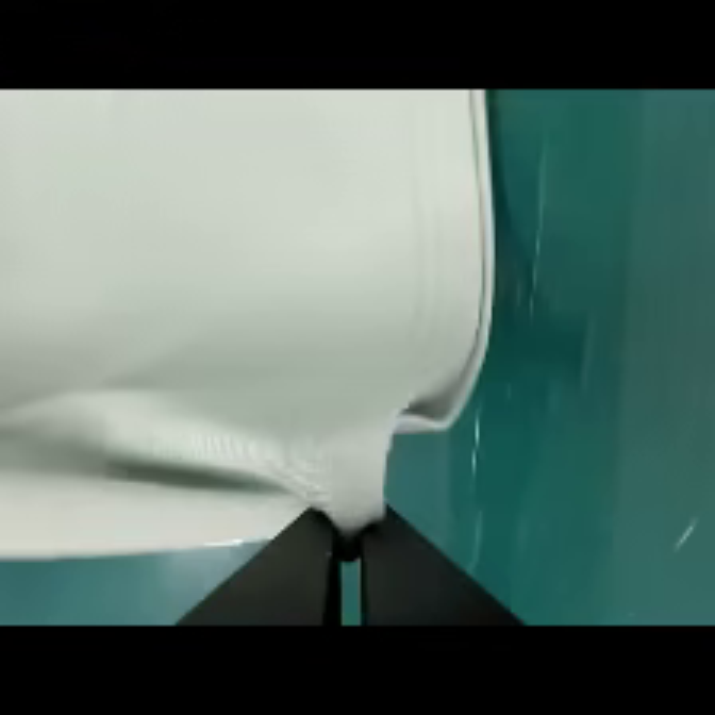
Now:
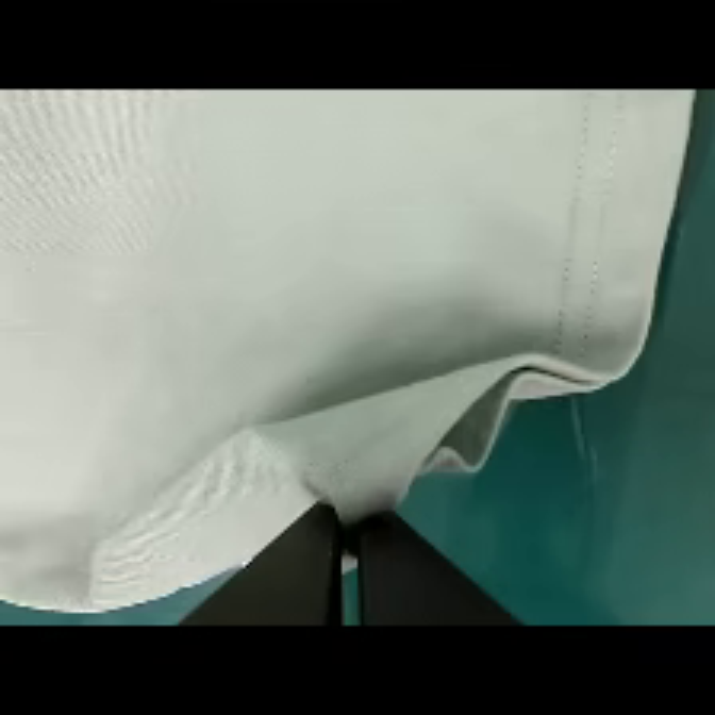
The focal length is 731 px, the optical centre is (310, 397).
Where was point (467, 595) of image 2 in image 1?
on the gripper
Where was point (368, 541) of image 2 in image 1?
on the gripper
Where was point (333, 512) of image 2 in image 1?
on the gripper
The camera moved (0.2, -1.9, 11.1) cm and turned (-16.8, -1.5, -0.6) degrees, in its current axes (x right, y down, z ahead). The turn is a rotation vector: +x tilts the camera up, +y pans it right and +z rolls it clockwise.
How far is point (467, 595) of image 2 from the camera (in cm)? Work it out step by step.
Same point in image 1: it moves with the camera, so can't triangulate
Estimated depth ≈ 11.2 cm
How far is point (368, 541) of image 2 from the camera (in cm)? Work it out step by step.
Same point in image 1: it moves with the camera, so can't triangulate
Estimated depth ≈ 13.6 cm
